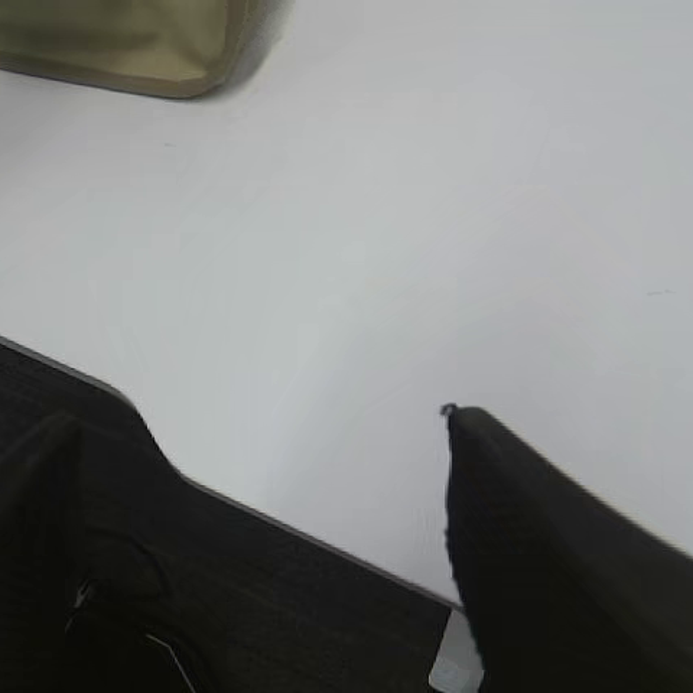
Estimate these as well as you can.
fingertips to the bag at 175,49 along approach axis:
31.6 centimetres
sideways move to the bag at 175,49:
left 4.5 centimetres
